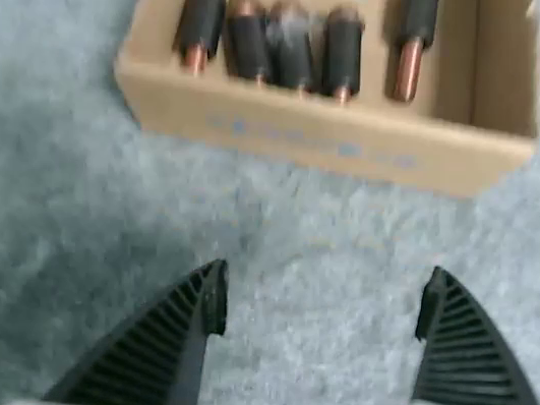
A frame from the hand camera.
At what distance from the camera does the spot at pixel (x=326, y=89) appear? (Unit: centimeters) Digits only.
20.4
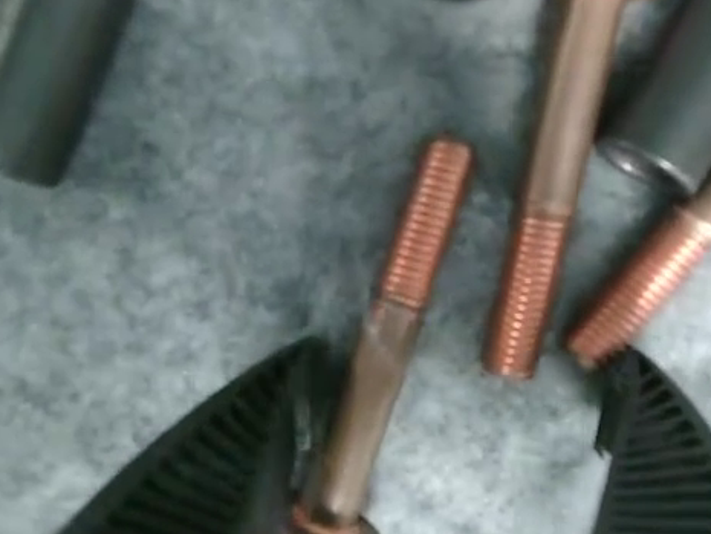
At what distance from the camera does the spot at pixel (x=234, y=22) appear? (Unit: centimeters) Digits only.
11.0
